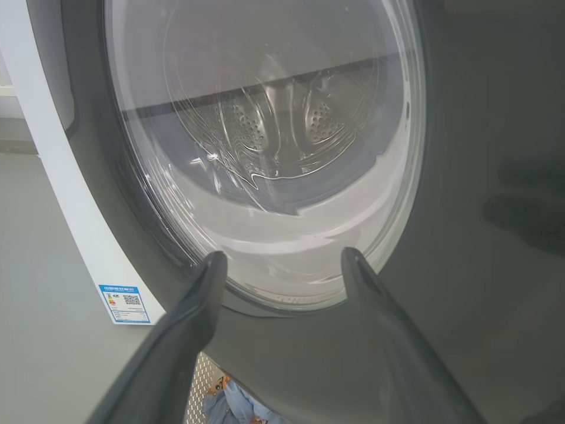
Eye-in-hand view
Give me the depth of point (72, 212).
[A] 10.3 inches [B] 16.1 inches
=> B
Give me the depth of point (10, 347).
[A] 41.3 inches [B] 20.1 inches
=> B
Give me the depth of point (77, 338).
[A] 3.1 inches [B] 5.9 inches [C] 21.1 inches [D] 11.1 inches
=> C
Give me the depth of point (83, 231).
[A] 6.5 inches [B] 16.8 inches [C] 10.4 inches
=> B
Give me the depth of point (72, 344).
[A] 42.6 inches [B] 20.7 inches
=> B
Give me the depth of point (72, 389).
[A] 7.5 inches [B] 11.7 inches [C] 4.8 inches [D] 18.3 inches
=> D
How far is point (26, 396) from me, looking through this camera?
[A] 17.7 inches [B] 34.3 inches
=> A
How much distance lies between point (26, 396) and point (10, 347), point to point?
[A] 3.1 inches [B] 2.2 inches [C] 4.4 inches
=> C
